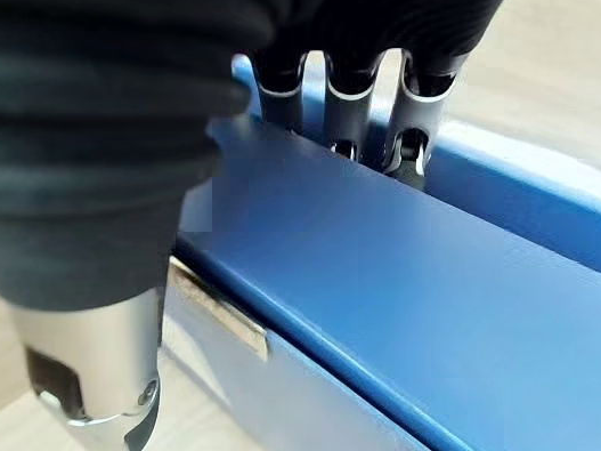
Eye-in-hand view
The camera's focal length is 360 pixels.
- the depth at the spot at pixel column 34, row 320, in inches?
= 2.2
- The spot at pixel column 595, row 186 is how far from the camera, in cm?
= 14.7
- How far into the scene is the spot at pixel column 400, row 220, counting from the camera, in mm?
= 96
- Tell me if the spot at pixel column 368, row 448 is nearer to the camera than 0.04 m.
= no
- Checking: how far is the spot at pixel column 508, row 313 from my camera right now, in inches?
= 3.1
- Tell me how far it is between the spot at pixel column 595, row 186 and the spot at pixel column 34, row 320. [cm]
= 18.5
